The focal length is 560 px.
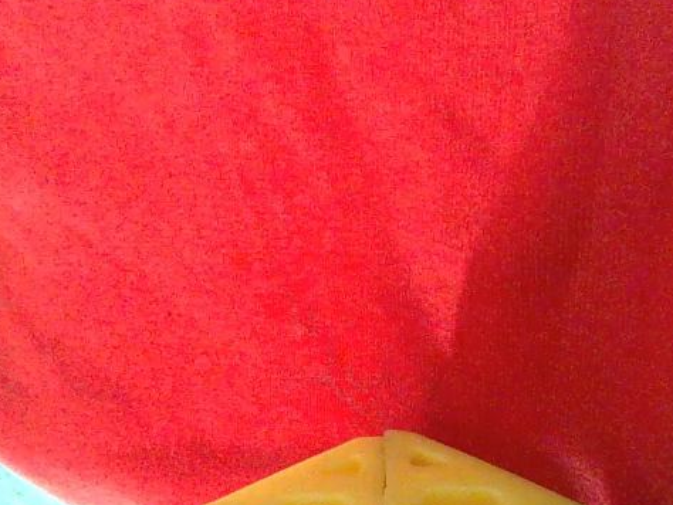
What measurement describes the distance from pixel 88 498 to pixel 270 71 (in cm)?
12.9

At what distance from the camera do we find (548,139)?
0.258 feet

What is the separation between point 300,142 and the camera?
0.332ft

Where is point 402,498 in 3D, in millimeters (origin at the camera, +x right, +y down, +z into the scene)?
(8, 31, 69)

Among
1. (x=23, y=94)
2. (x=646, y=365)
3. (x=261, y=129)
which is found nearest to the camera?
(x=646, y=365)

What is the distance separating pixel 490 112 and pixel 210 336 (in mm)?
77

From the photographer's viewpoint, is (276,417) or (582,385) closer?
(582,385)

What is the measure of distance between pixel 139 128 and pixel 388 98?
0.196 ft

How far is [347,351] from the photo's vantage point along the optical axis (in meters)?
0.107

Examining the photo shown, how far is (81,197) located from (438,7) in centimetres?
9.6

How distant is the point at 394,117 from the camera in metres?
0.089

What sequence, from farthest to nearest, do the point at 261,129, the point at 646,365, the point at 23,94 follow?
the point at 23,94 > the point at 261,129 > the point at 646,365

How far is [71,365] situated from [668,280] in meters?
0.142

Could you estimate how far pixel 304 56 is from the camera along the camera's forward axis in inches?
3.75

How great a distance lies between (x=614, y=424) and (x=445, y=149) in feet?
0.167

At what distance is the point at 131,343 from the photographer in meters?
0.139

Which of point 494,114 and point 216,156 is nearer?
point 494,114

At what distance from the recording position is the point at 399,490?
0.071 metres

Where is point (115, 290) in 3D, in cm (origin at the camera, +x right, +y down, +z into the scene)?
(-5.3, 0.9, 13.8)

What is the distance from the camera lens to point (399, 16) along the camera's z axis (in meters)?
0.085

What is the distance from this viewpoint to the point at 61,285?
0.148 meters

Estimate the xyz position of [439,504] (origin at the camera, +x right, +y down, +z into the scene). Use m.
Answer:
(0.013, 0.033, 0.071)

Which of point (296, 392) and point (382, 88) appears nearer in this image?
point (382, 88)
